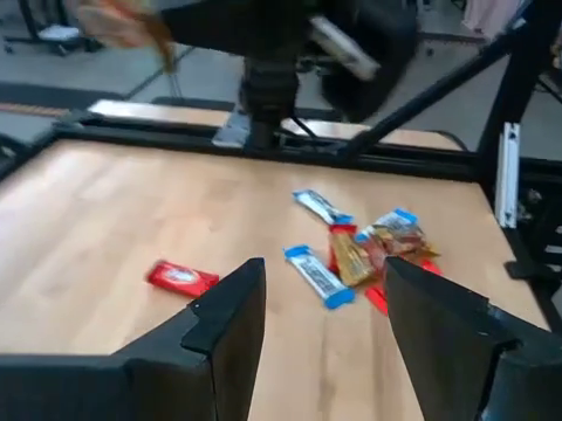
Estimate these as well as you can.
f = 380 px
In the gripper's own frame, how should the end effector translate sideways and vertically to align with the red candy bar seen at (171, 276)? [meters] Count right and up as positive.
-0.136, -0.148
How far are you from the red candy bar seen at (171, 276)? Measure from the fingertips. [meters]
0.333
